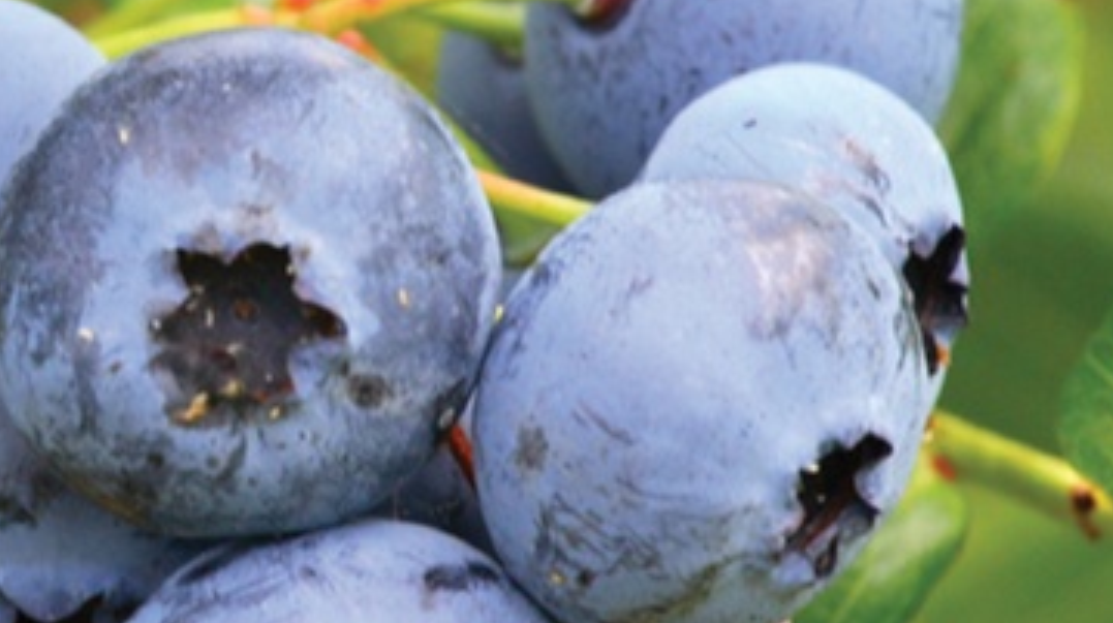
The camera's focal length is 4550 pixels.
36 mm of clearance, enough for the blueberry at [240, 283]? (Y/N)
Answer:
Y
If I'm looking through this camera, how far away is the blueberry at [240, 283], in mm?
Answer:
130
